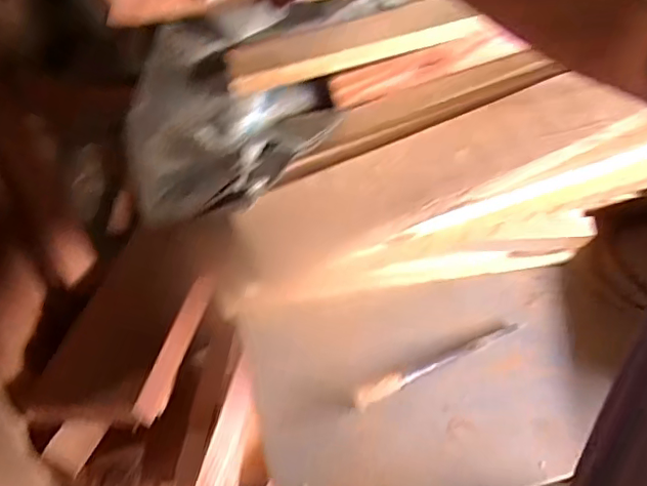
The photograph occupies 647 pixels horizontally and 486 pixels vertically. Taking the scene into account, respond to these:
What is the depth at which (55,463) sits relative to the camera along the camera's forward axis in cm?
113.7

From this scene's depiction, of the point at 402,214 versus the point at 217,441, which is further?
the point at 217,441

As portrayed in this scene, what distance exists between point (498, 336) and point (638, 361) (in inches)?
13.47

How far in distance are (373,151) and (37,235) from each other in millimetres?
1027

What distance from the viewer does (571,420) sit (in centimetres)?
67.9

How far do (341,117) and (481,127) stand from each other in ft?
0.519

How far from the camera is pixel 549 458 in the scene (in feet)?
2.101

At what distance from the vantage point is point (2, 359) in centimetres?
106.2

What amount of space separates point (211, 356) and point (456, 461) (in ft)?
2.202

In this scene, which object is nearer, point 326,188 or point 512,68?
point 326,188

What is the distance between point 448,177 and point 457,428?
28.2cm

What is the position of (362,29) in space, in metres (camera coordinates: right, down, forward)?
(0.049, -0.268, 0.720)

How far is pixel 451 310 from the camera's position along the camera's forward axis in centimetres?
72.6

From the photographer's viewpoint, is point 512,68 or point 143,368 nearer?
point 512,68

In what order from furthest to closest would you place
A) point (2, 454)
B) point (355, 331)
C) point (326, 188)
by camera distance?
point (2, 454), point (355, 331), point (326, 188)

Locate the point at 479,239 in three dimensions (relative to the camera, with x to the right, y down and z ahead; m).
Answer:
(0.192, -0.005, 0.707)

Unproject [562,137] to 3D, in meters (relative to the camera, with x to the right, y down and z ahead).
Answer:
(0.261, -0.115, 0.629)

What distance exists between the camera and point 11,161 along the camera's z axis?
1.192 m

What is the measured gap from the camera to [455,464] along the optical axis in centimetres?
62.5

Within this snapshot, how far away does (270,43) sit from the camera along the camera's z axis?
70.9cm

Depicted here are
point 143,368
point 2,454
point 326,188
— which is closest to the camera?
point 326,188

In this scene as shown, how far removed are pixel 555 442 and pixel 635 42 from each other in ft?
1.453

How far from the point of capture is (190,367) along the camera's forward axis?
1.169 meters
